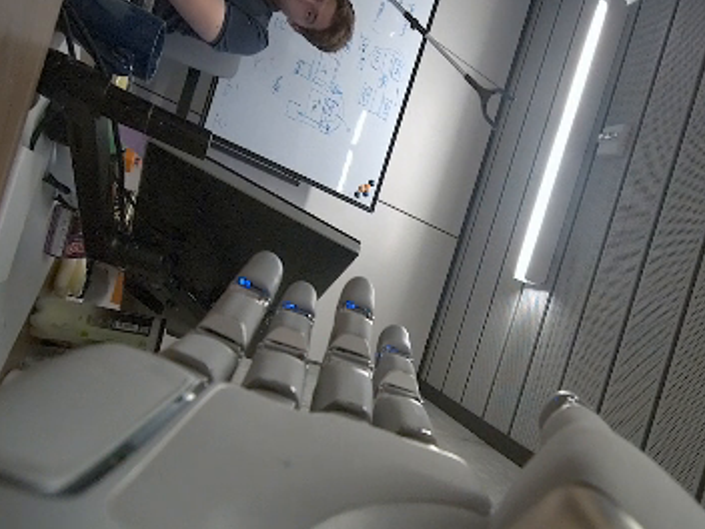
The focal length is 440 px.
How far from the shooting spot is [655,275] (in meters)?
1.388

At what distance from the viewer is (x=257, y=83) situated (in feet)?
6.544

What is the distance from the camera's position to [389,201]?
2477mm

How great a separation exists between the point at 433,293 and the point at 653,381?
140.3cm

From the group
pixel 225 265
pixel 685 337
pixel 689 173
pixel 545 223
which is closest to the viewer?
pixel 225 265

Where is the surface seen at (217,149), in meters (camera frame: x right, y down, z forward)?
(-0.519, -0.418, 1.973)

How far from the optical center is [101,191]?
2.078 ft

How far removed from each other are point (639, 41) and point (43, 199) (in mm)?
2094

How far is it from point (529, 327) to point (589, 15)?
146.1 centimetres

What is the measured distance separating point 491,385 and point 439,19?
72.39 inches

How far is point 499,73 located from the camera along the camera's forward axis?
103.02 inches

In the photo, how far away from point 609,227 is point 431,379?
124.8 centimetres

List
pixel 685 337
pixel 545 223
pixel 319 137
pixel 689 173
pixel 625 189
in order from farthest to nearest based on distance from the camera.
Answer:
pixel 319 137, pixel 545 223, pixel 625 189, pixel 689 173, pixel 685 337

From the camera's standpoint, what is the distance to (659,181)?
4.881 feet

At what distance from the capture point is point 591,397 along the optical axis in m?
1.473

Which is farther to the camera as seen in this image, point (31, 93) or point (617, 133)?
point (617, 133)

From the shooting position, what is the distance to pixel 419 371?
257.5 centimetres

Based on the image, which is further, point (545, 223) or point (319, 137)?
point (319, 137)

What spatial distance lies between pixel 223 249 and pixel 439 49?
1963 millimetres

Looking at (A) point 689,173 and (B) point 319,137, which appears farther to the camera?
(B) point 319,137

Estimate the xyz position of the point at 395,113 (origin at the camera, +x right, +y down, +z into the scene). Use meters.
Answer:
(0.224, -0.655, 2.177)

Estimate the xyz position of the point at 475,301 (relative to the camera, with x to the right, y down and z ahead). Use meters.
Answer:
(0.665, 0.184, 2.280)

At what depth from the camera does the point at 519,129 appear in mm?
2382
